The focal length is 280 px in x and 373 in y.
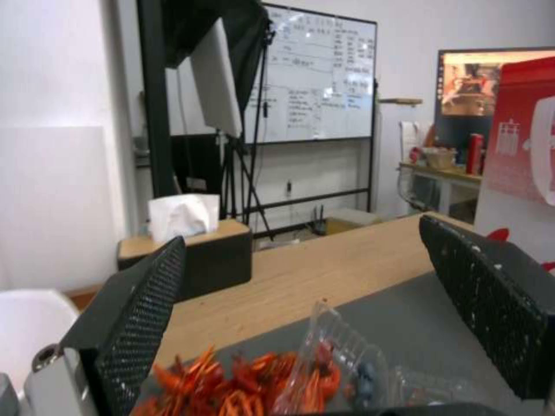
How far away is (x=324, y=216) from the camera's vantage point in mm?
3081

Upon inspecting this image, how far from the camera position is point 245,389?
0.312 metres

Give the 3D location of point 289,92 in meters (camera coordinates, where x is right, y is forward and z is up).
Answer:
(0.115, 2.506, 0.791)

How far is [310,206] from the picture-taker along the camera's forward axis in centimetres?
298.7

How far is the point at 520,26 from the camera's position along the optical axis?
3789 millimetres

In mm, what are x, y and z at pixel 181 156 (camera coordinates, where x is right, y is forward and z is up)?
(-815, 2381, 343)

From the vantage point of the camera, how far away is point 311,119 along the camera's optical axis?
2647 millimetres

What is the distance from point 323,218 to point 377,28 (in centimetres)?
154.5

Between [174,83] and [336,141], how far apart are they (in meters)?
1.630

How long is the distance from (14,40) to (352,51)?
2.731 m

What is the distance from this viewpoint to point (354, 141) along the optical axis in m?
3.062

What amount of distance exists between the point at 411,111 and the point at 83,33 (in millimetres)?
3260

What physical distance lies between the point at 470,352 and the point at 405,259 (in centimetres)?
25.6

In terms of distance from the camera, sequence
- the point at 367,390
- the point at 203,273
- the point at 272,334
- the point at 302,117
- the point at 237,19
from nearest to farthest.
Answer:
1. the point at 367,390
2. the point at 272,334
3. the point at 203,273
4. the point at 237,19
5. the point at 302,117

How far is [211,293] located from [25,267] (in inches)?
12.00

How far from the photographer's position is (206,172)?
7.722 feet

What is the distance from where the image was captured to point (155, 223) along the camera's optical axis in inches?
20.24

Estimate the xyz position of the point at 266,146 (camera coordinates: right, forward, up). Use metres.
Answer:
(-0.102, 2.636, 0.452)

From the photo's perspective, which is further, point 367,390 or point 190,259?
point 190,259

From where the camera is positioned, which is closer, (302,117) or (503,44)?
(302,117)

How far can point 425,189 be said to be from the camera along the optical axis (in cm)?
188.4

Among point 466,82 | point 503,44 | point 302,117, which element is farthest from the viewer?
point 503,44

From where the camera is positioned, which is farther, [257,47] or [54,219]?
[257,47]
